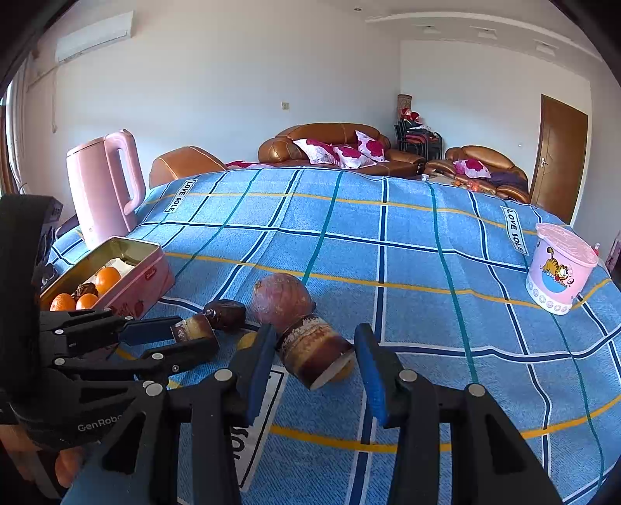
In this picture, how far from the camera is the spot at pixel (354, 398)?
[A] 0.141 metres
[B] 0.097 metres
A

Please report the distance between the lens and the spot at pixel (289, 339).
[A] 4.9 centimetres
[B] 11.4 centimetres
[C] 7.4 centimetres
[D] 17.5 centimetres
B

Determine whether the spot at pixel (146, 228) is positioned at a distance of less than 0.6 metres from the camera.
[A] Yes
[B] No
A

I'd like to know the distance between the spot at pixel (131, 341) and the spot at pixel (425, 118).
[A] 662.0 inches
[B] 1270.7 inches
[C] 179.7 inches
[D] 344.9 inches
C

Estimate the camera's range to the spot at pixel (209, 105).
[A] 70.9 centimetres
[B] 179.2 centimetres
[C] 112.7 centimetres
B

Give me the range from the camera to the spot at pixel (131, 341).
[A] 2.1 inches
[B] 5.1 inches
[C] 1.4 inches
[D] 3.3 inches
B

